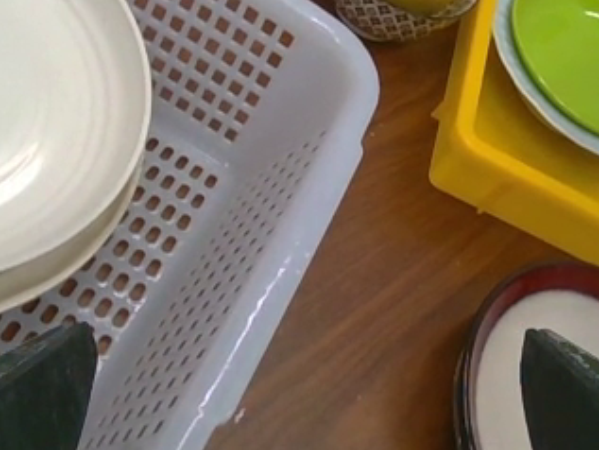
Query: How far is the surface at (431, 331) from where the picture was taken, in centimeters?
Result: About 42.7 cm.
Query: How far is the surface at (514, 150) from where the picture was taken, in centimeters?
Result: About 51.9 cm.
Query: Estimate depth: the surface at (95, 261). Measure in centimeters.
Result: About 36.4 cm.
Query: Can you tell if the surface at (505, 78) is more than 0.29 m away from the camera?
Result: Yes.
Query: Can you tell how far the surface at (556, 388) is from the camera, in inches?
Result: About 4.8 in.
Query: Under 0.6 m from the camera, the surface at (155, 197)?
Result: Yes.
